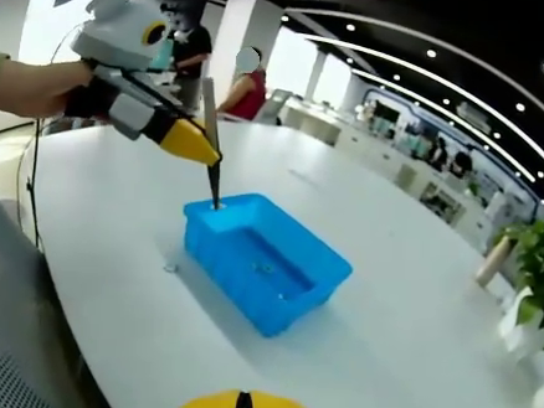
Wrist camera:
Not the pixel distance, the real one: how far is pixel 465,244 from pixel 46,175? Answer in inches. roughly 49.5 in
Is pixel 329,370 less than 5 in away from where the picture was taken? no
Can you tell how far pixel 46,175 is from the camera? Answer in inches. roughly 13.4 in
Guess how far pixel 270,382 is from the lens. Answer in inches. roughly 7.2 in
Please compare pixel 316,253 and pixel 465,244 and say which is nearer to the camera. pixel 316,253
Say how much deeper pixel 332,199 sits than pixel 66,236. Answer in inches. roughly 14.0 in
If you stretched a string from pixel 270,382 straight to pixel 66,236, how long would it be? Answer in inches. roughly 11.1 in
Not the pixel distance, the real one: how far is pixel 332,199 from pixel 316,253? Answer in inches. roughly 12.2 in
